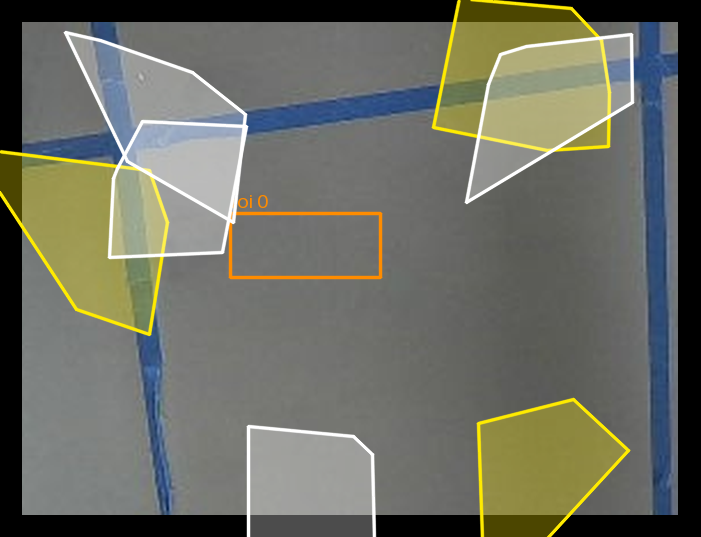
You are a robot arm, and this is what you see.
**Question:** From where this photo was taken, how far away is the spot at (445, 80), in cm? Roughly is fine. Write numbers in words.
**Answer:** forty-seven centimetres

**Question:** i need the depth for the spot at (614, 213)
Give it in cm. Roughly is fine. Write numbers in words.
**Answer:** fifty-one centimetres

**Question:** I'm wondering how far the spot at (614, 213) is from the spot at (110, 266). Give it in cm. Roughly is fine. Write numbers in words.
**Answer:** twenty-three centimetres

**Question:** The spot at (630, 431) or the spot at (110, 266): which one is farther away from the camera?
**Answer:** the spot at (630, 431)

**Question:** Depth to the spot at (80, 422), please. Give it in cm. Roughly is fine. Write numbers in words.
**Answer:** forty-seven centimetres

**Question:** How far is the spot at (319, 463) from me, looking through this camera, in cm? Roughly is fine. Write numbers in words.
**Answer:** fifty centimetres

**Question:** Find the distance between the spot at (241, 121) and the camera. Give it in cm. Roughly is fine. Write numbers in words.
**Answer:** forty-five centimetres

